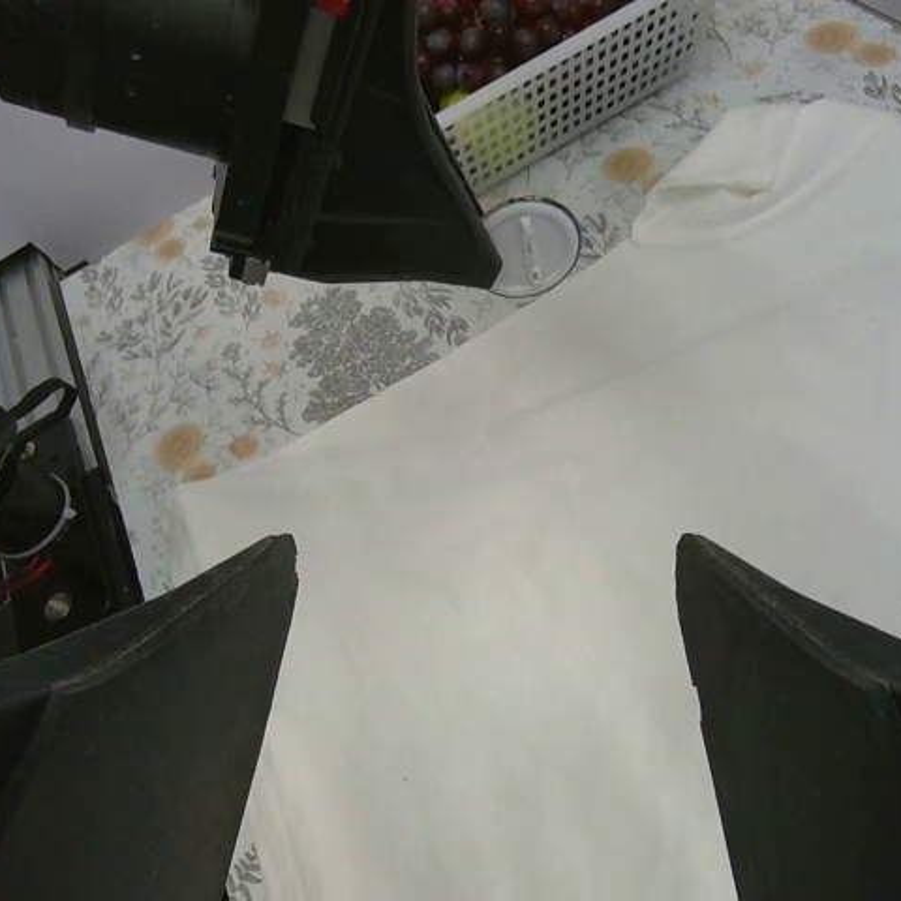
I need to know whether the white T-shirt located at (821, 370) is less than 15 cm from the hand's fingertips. no
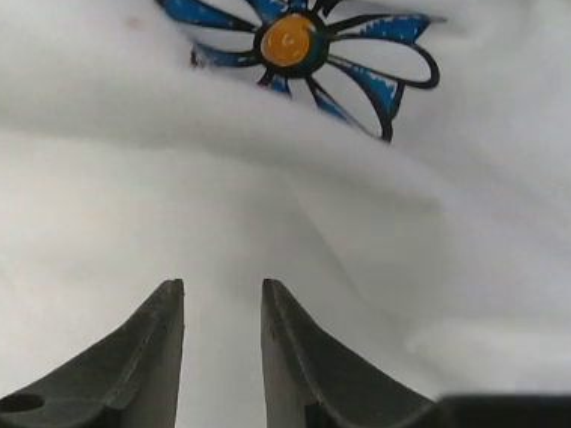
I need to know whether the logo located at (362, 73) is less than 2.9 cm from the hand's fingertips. no
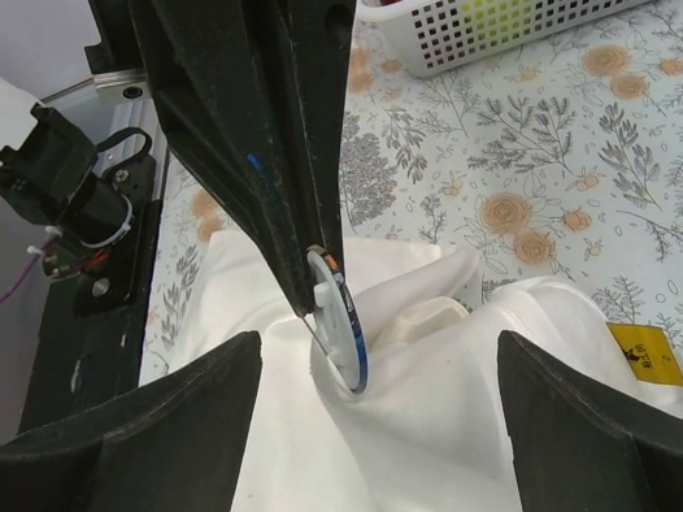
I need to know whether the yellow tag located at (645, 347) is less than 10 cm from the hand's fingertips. no
